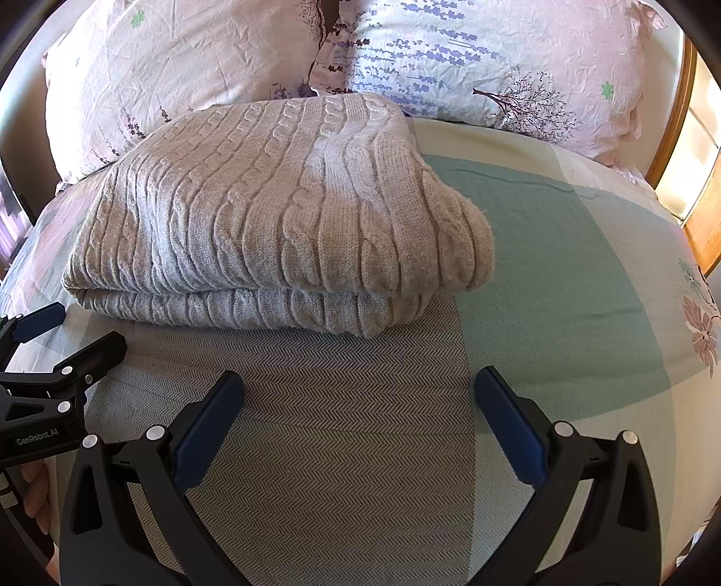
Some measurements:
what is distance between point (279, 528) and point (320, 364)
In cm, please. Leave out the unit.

8.6

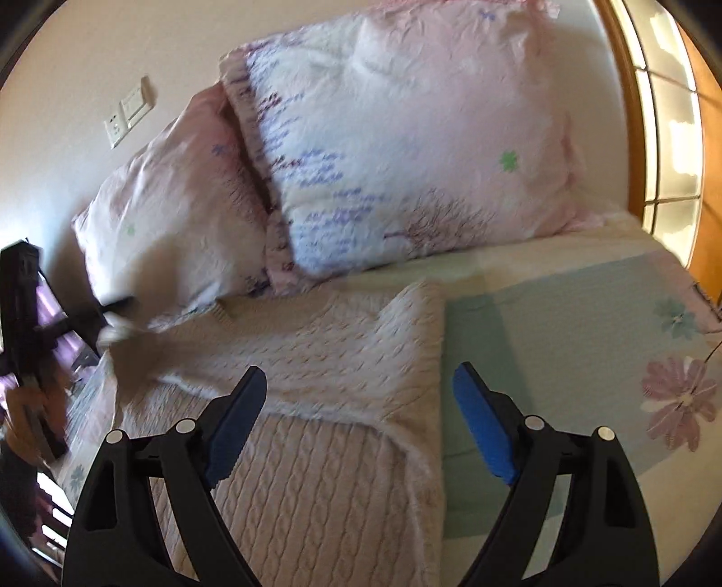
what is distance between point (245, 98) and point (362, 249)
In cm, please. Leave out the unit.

28.1

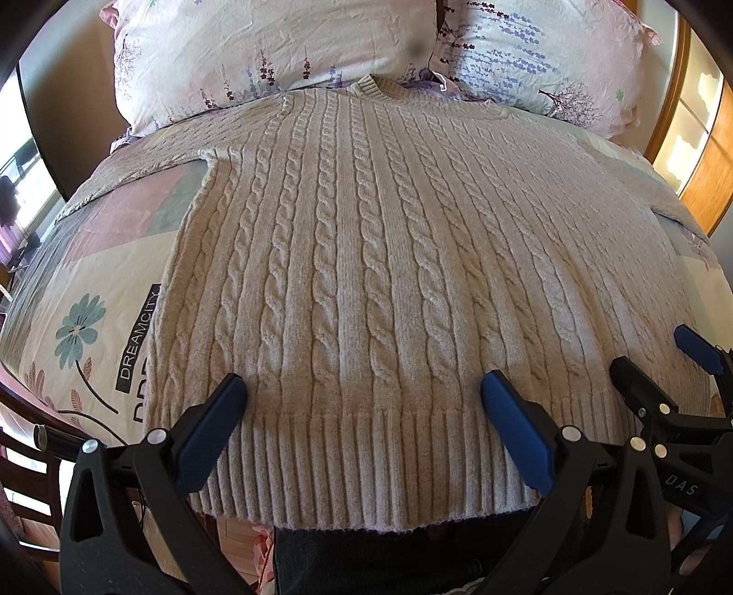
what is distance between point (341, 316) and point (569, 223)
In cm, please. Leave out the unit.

18.5

